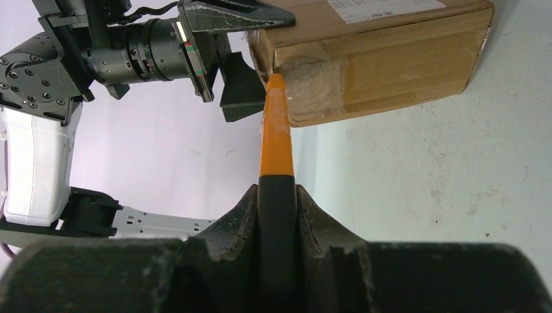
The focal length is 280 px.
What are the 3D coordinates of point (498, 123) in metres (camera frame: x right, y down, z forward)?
(0.171, -0.026, 0.215)

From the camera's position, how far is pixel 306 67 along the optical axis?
0.20m

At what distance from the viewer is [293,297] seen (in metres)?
0.08

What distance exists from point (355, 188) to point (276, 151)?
0.30m

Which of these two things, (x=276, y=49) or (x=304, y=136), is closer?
(x=276, y=49)

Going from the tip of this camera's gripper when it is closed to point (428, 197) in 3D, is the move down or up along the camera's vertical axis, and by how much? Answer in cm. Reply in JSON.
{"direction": "down", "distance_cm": 2.2}

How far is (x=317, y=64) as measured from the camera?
202 millimetres

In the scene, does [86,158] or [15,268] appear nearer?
[15,268]

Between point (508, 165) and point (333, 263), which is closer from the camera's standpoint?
point (333, 263)

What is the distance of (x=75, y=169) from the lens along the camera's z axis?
70.5 centimetres

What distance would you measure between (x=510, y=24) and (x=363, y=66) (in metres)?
0.12

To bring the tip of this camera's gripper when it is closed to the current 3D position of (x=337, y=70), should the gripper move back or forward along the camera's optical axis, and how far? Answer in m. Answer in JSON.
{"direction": "forward", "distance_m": 0.059}

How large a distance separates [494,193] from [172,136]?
0.73 m

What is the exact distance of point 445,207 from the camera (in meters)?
0.26

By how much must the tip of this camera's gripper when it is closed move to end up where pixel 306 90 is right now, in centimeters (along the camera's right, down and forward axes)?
(2.3, -6.9, 6.5)

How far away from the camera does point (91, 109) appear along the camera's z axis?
705 mm

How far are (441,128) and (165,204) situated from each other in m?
0.72

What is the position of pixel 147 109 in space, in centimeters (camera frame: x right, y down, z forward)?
(-35.0, -12.7, 74.6)

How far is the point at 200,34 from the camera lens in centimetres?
24.0

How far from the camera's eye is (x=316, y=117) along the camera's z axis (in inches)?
9.07

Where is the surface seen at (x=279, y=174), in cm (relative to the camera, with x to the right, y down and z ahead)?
(0.0, 0.7, 11.2)

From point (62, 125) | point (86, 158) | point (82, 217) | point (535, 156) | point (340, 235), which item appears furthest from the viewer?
point (86, 158)

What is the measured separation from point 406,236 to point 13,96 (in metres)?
0.42

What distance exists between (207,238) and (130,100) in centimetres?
76.8

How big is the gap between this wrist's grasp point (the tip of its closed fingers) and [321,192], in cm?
35.3

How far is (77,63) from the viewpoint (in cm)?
26.3

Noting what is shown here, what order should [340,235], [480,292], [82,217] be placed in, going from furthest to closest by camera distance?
[82,217] → [340,235] → [480,292]
